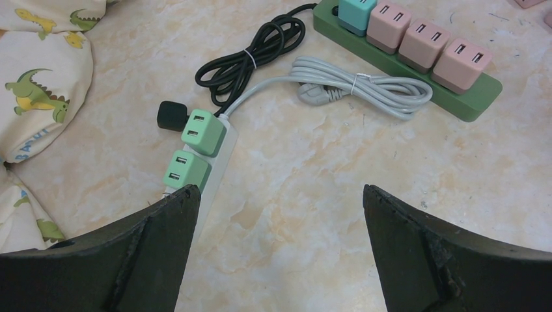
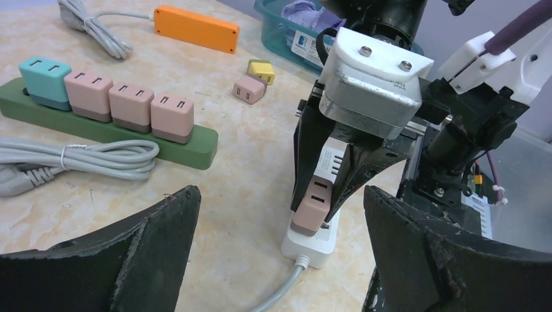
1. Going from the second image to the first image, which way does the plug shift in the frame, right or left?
Right.
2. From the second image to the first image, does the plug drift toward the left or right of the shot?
Right.
